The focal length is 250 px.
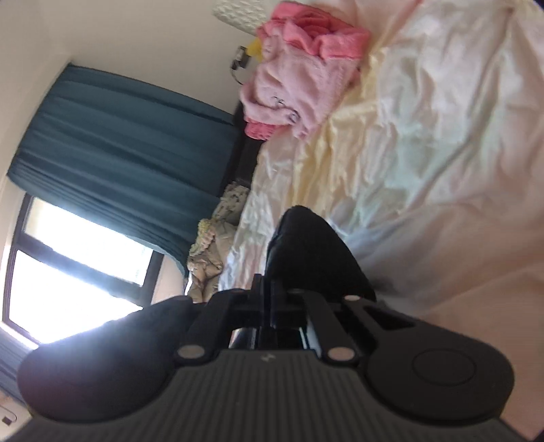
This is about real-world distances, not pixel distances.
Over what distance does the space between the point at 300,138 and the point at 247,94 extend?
264 millimetres

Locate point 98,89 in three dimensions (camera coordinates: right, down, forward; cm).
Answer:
(-138.1, -106.8, 154.9)

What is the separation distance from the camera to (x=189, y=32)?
1.12 m

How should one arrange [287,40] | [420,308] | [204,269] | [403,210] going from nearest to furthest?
[420,308]
[403,210]
[287,40]
[204,269]

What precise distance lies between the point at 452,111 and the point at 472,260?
5.31 inches

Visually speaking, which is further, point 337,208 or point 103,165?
point 103,165

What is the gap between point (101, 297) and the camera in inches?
64.83

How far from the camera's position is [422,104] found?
212mm

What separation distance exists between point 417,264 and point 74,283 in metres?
2.23

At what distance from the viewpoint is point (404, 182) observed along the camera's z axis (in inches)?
9.15

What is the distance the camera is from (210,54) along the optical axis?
130.3 cm

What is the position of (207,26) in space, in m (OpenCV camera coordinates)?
(-0.319, -1.053, 1.058)

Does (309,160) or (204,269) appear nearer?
(309,160)

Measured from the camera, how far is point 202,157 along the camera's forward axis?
5.983ft

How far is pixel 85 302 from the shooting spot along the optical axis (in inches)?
62.76

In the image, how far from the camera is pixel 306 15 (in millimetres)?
422

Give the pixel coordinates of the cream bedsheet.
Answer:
[424,153]

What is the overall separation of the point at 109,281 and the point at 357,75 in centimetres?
201.7
